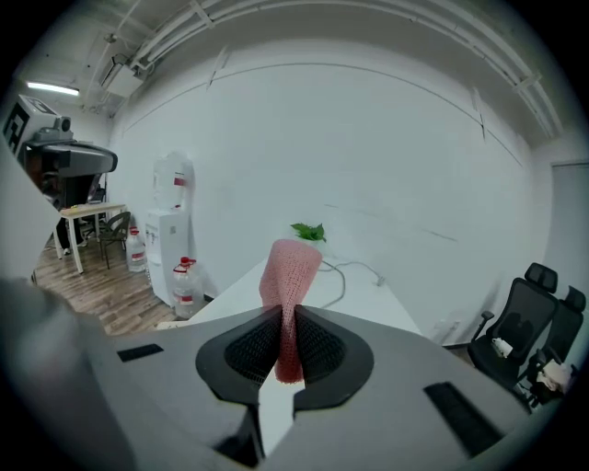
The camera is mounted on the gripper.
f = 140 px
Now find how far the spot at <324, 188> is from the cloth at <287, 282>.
roughly 79.8 centimetres
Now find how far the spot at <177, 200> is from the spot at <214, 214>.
roughly 39.5 centimetres
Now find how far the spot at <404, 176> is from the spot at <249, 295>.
roughly 103.5 centimetres
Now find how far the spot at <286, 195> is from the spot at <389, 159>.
roughly 69.4 centimetres
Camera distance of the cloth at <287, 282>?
roughly 11.4 centimetres
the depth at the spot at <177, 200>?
roughly 96.3 centimetres
